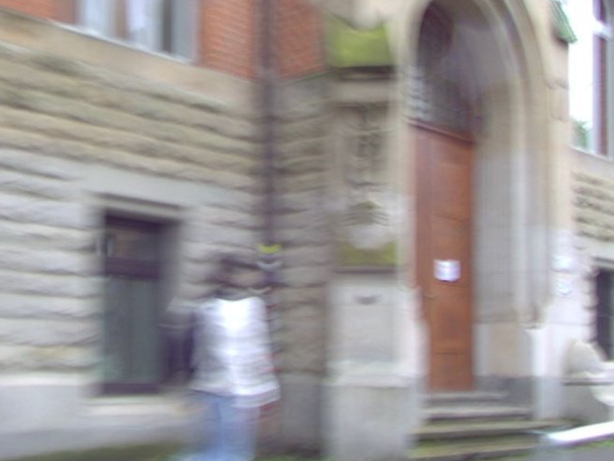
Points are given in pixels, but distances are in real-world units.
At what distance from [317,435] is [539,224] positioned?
443cm

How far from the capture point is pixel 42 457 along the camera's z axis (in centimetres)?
724

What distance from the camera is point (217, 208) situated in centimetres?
922

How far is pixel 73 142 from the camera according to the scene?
25.7ft

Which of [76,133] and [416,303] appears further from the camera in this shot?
[416,303]

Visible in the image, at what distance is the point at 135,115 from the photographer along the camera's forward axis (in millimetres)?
8484

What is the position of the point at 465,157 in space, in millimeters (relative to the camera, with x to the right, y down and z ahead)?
(1844, -826, 12146)

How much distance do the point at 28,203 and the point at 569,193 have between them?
7.49 meters

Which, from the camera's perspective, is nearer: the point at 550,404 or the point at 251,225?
the point at 251,225

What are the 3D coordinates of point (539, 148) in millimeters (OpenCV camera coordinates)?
(2702, -918, 12240)

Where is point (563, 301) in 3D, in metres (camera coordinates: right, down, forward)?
(3.02, 0.86, 12.21)

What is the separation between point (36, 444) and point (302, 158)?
393 cm

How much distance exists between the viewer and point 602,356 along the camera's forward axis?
13708mm

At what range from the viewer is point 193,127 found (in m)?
9.05

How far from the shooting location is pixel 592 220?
13376 mm

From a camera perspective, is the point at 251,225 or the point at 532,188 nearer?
the point at 251,225

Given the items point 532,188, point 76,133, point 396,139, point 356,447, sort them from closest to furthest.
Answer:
point 76,133 < point 356,447 < point 396,139 < point 532,188

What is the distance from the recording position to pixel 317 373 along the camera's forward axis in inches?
362

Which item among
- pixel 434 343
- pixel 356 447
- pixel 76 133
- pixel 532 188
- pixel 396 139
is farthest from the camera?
pixel 532 188

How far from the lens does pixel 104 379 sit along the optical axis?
326 inches

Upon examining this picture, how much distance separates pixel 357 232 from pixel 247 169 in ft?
4.77

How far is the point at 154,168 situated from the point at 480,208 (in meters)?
5.16

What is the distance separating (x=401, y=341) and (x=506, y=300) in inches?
123
